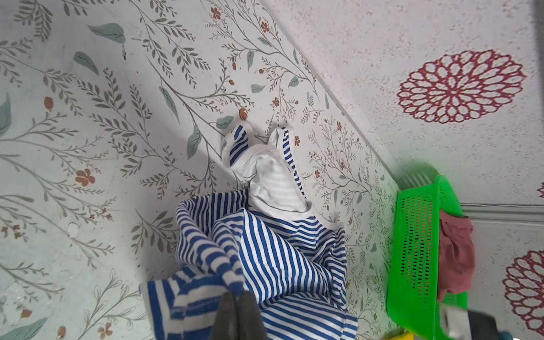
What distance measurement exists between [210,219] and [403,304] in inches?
20.09

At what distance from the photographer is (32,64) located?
16.9 centimetres

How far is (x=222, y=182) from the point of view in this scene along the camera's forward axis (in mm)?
284

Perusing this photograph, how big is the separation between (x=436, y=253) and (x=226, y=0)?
604 millimetres

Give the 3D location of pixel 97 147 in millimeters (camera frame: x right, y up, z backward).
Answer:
(-155, 19, -196)

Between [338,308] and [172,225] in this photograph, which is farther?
[338,308]

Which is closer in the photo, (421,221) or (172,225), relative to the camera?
(172,225)

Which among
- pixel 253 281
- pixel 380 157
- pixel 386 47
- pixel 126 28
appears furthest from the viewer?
pixel 380 157

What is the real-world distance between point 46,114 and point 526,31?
1.872 feet

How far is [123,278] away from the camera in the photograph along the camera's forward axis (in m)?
0.20

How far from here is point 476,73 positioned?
1.421 ft

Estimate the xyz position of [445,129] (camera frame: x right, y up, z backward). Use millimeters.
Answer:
(360, 82, -555)

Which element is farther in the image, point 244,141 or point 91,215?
point 244,141

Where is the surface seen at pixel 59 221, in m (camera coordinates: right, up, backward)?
(-0.171, -0.039, -0.174)

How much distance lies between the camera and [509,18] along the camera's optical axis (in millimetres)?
357

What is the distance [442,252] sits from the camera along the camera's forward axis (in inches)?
27.89

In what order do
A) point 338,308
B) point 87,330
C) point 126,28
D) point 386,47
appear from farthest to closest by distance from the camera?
point 386,47, point 338,308, point 126,28, point 87,330

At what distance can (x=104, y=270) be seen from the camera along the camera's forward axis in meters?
0.19

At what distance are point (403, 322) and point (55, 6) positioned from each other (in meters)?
0.73

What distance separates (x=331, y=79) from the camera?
1.624 ft

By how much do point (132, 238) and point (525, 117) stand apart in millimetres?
651

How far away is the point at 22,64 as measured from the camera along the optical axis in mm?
165

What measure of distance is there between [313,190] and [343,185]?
0.09 meters
